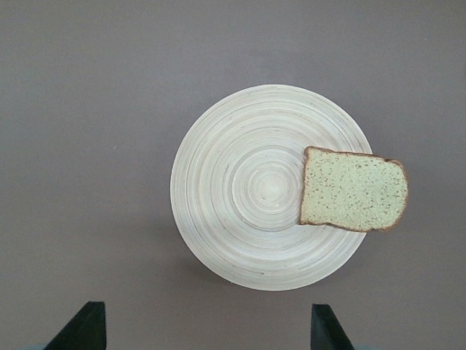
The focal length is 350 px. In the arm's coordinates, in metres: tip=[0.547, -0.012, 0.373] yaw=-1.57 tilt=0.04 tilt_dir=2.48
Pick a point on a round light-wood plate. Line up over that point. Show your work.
Round light-wood plate: pixel (248, 192)
Going straight down, the gripper lands at: (231, 191)
Offset right in the picture ≈ 0.027 m
Offset up in the picture ≈ -0.003 m
Picture right, in the arm's axes = (cos(yaw), sin(yaw)) = (cos(-1.57), sin(-1.57)) = (0.001, -1.000)
Picture up, in the arm's axes = (-sin(yaw), cos(yaw)) = (1.000, 0.001)
Move = offset right * picture right + offset up * picture up = 0.027 * (0.001, -1.000) + (-0.003) * (1.000, 0.001) = (-0.003, -0.027) m
New position = tip + move = (0.547, -0.012) + (-0.003, -0.027) = (0.544, -0.039) m
Distance to move = sqrt((-0.003)^2 + (-0.027)^2) = 0.027 m
Lined up before moving (within 0.02 m)? 0.027 >= 0.02, so no
